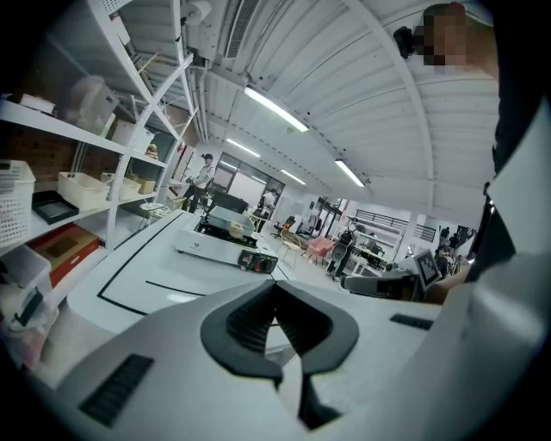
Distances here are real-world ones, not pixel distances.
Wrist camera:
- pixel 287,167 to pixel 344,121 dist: 2.99 m
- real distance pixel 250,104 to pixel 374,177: 3.42 m
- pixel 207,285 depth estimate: 0.27 m
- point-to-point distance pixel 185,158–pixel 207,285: 4.55 m
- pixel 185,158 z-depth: 3.38 m
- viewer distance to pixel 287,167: 4.65 m
